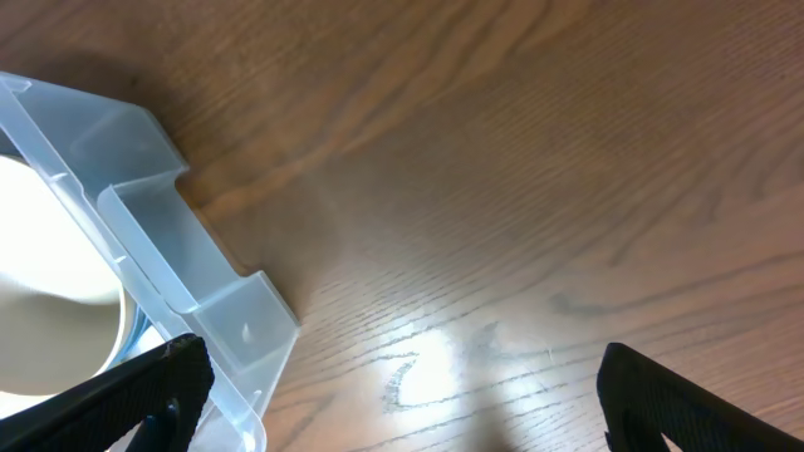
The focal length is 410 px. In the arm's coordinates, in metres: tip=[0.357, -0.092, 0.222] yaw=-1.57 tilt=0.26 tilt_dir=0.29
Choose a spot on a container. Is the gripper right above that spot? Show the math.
Container: pixel (88, 138)
Where the gripper would land: (421, 215)
Gap right in the image ≈ -0.211 m
Gap up in the image ≈ 0.057 m
Image right, in the arm's axes = (cos(yaw), sin(yaw)) = (cos(-1.57), sin(-1.57)) = (0.001, -1.000)
Image up, in the arm's axes = (-sin(yaw), cos(yaw)) = (1.000, 0.001)
Move = gap right × image right + gap up × image up = -0.211 × (0.001, -1.000) + 0.057 × (1.000, 0.001) = (0.057, 0.211) m
New position = tip + move = (0.357, -0.092) + (0.057, 0.211) = (0.414, 0.119) m
Distance to move = √(0.057² + 0.211²) = 0.219 m
Lined up (within 0.02 m)? 0.219 ≥ 0.02, so no
